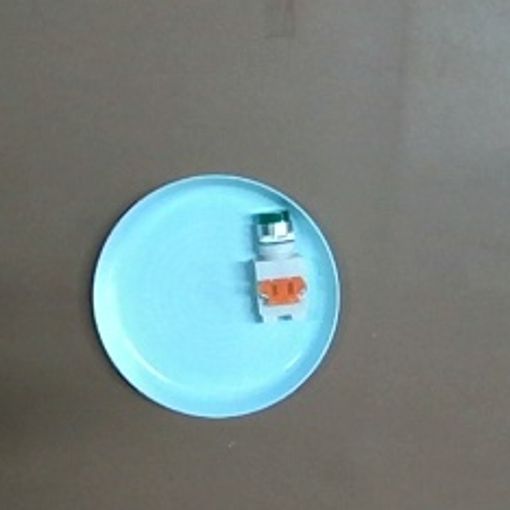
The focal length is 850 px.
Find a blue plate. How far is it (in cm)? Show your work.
Location: (186, 336)
Endpoints: (94, 296), (338, 296)
Size in the image = 338 − 94 = 244 px
Physical size ≈ 18.4 cm
Distance from the camera = focal length × physical size ÷ size in the image = 850 × 18.4 ÷ 244 = 64.1 cm
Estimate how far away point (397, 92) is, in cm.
63.7
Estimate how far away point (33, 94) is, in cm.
63.2
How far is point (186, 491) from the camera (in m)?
0.665
